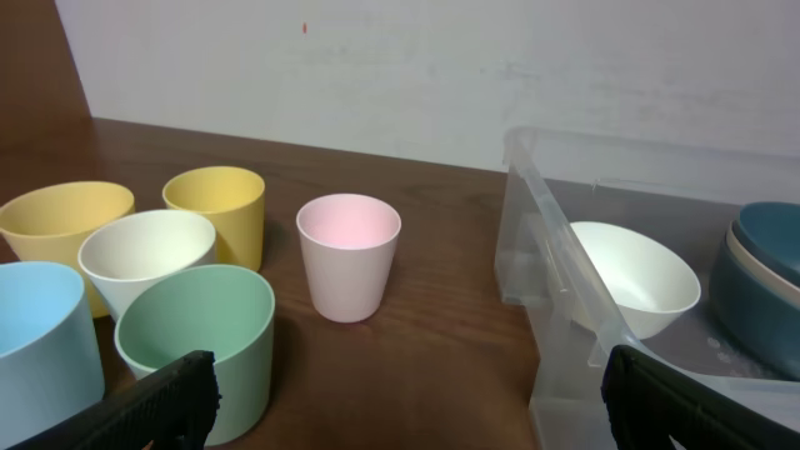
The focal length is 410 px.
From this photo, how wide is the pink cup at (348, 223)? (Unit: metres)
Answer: 0.066 meters
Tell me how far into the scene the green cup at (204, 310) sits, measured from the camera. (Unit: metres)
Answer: 0.254 meters
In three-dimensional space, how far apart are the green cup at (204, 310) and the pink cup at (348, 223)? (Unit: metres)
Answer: 0.131 meters
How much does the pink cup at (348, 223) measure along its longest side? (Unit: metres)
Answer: 0.101 meters
